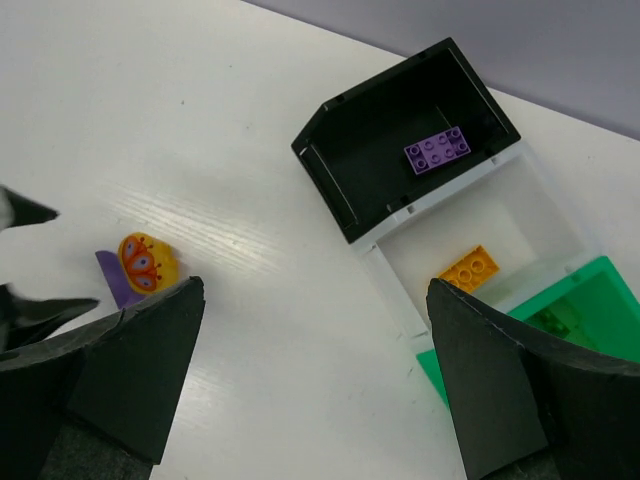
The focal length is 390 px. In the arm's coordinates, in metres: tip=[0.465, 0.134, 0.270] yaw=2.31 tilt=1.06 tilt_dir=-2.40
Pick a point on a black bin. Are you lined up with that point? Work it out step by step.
Black bin: pixel (350, 190)
Where the gripper would land if it went straight down: (327, 303)
Offset right in the image ≈ 0.024 m
Offset up in the image ≈ 0.119 m
Image right, in the arm's axes = (cos(yaw), sin(yaw)) = (cos(2.31), sin(2.31)) = (-0.674, 0.739)
Image up, in the arm's axes = (-sin(yaw), cos(yaw)) = (-0.739, -0.674)
Move = offset right × image right + offset up × image up = 0.024 × (-0.674, 0.739) + 0.119 × (-0.739, -0.674) = (-0.104, -0.062) m
New position = tip + move = (0.465, 0.134) + (-0.104, -0.062) = (0.361, 0.072) m
Length of the move = √((-0.104)² + (-0.062)²) = 0.121 m
Lined up (within 0.02 m)? 0.121 ≥ 0.02, so no
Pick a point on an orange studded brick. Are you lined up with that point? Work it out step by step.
Orange studded brick: pixel (468, 268)
Where the gripper would land if it went straight down: (327, 303)
Offset right in the image ≈ 0.140 m
Offset up in the image ≈ 0.035 m
Image right, in the arm's axes = (cos(yaw), sin(yaw)) = (cos(2.31), sin(2.31)) = (-0.674, 0.739)
Image up, in the arm's axes = (-sin(yaw), cos(yaw)) = (-0.739, -0.674)
Move = offset right × image right + offset up × image up = 0.140 × (-0.674, 0.739) + 0.035 × (-0.739, -0.674) = (-0.120, 0.080) m
New position = tip + move = (0.465, 0.134) + (-0.120, 0.080) = (0.345, 0.214) m
Length of the move = √((-0.120)² + 0.080²) = 0.144 m
Lined up (within 0.02 m)? 0.144 ≥ 0.02, so no
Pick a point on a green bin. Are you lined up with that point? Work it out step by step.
Green bin: pixel (600, 290)
Where the gripper would land if it went straight down: (327, 303)
Offset right in the image ≈ 0.242 m
Offset up in the image ≈ 0.010 m
Image right, in the arm's axes = (cos(yaw), sin(yaw)) = (cos(2.31), sin(2.31)) = (-0.674, 0.739)
Image up, in the arm's axes = (-sin(yaw), cos(yaw)) = (-0.739, -0.674)
Move = offset right × image right + offset up × image up = 0.242 × (-0.674, 0.739) + 0.010 × (-0.739, -0.674) = (-0.170, 0.172) m
New position = tip + move = (0.465, 0.134) + (-0.170, 0.172) = (0.295, 0.306) m
Length of the move = √((-0.170)² + 0.172²) = 0.242 m
Lined up (within 0.02 m)? 0.242 ≥ 0.02, so no
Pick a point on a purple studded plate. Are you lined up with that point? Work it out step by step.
Purple studded plate: pixel (437, 150)
Where the gripper would land if it went straight down: (327, 303)
Offset right in the image ≈ 0.115 m
Offset up in the image ≈ 0.157 m
Image right, in the arm's axes = (cos(yaw), sin(yaw)) = (cos(2.31), sin(2.31)) = (-0.674, 0.739)
Image up, in the arm's axes = (-sin(yaw), cos(yaw)) = (-0.739, -0.674)
Move = offset right × image right + offset up × image up = 0.115 × (-0.674, 0.739) + 0.157 × (-0.739, -0.674) = (-0.194, -0.021) m
New position = tip + move = (0.465, 0.134) + (-0.194, -0.021) = (0.271, 0.113) m
Length of the move = √((-0.194)² + (-0.021)²) = 0.195 m
Lined up (within 0.02 m)? 0.195 ≥ 0.02, so no
